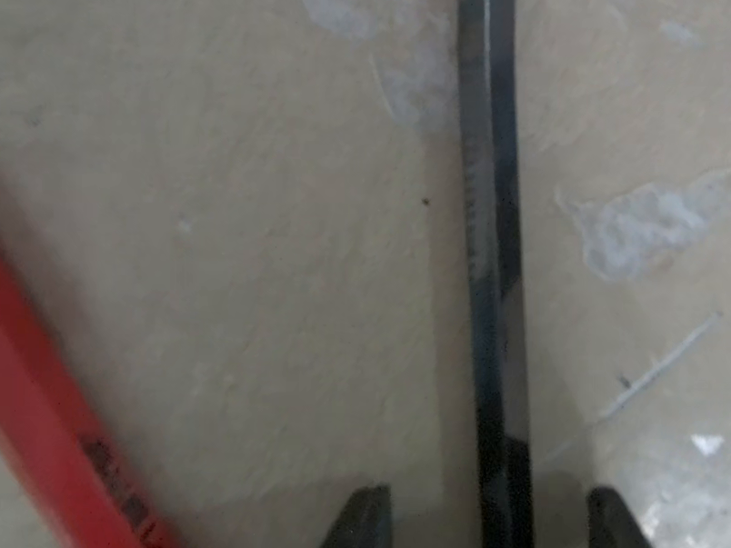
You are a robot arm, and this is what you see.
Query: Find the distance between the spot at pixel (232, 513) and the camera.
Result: 10.9 cm or so.
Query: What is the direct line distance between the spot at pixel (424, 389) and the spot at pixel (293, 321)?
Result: About 2.2 cm, straight-line.
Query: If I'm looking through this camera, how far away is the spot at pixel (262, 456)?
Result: About 10.6 cm.
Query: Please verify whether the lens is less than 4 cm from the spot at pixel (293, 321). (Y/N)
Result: N
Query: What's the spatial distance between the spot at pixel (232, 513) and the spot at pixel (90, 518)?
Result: roughly 1.9 cm
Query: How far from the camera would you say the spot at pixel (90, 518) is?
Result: That's 10.2 cm.
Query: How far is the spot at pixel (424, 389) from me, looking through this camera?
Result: The camera is 9.9 cm from the spot at pixel (424, 389).
